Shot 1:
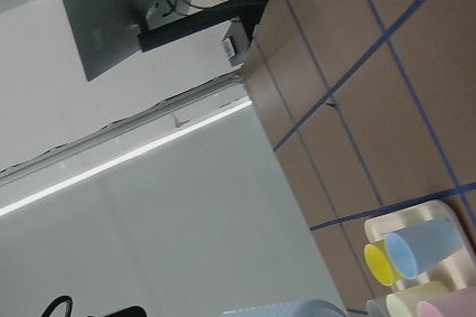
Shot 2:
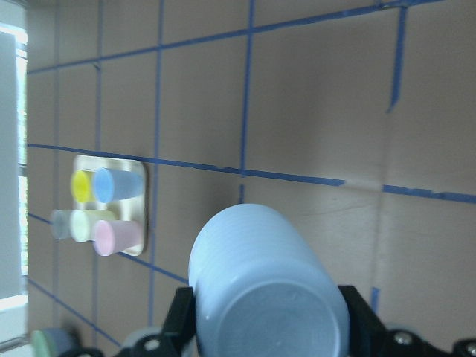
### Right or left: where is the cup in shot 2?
left

